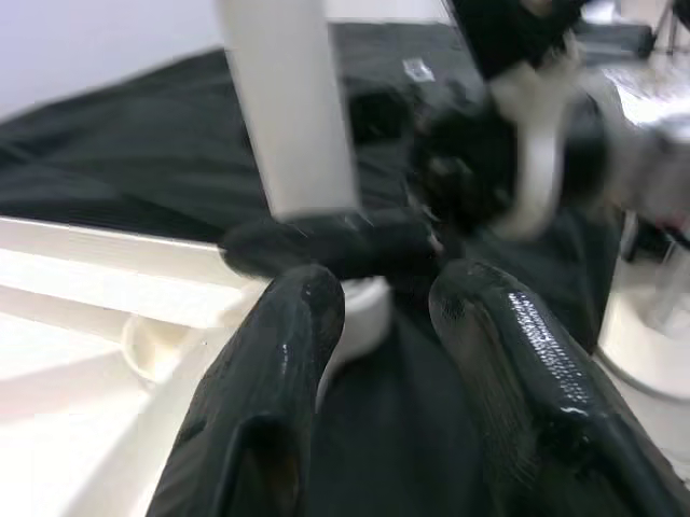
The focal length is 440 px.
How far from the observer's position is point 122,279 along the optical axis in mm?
236

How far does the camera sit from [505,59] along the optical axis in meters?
0.13

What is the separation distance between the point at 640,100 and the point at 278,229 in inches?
5.26

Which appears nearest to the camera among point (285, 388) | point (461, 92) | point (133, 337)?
point (285, 388)

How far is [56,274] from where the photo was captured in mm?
254

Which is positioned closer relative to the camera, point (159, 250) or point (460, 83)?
point (460, 83)

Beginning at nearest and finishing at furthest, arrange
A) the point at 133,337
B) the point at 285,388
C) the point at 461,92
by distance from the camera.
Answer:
the point at 285,388, the point at 461,92, the point at 133,337

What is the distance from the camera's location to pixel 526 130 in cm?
14.5

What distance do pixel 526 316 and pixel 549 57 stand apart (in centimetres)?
9.4

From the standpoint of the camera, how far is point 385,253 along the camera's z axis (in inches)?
5.79

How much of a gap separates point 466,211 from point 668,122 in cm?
7.5

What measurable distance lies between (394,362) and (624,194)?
11.6 centimetres

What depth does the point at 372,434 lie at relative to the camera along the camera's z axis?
17.5cm

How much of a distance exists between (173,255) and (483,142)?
0.16 metres

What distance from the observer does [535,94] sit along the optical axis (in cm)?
13.8

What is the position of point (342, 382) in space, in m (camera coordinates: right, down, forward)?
(-0.004, 0.057, 0.195)

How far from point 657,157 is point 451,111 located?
0.253ft

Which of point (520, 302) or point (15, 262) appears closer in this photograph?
point (520, 302)

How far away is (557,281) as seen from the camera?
233 millimetres

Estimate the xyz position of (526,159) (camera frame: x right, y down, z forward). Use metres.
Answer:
(0.059, -0.032, 0.148)

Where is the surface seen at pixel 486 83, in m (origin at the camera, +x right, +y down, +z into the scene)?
(0.046, -0.058, 0.148)

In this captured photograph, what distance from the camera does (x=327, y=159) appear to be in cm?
15.7

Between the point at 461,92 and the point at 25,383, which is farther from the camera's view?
the point at 25,383
